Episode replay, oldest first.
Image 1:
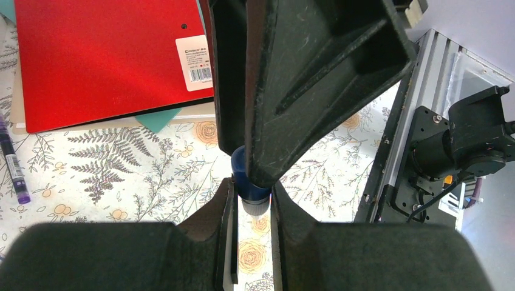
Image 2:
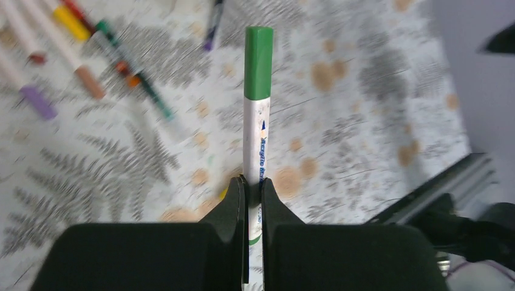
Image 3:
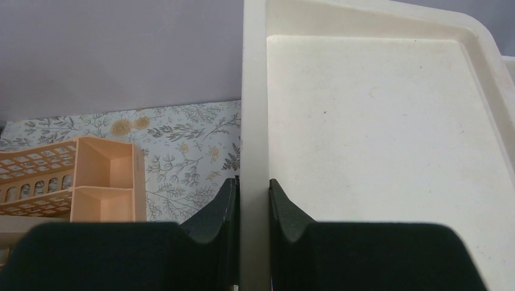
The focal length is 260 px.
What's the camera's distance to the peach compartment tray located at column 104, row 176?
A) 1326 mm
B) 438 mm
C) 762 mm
B
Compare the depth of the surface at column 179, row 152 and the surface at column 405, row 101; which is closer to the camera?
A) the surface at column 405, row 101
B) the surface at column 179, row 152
A
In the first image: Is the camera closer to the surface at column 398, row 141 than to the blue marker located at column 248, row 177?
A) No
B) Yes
A
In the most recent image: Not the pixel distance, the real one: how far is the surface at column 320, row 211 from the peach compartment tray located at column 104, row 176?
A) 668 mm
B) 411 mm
B
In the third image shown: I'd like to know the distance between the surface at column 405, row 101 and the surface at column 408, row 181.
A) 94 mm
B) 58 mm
B
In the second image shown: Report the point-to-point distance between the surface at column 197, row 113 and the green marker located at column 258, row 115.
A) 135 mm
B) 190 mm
B
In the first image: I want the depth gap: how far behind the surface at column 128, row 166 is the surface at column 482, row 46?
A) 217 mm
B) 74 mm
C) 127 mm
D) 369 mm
A
